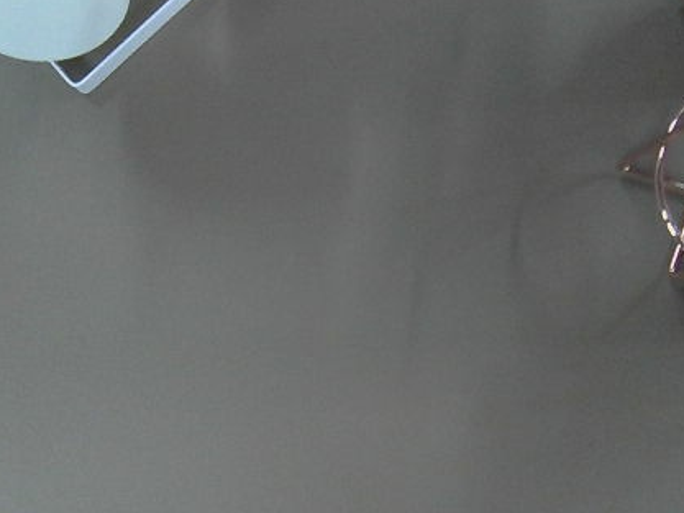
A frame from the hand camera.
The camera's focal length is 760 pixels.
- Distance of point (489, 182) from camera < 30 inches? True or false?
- true
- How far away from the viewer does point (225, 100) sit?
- I'd estimate 15.9 inches.
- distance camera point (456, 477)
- Its depth is about 15.4 inches.
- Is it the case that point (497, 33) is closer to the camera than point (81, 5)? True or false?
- false
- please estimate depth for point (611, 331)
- Looks like 15.5 inches.
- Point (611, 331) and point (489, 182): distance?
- Around 3.8 inches.
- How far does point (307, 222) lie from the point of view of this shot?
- That's 15.7 inches.
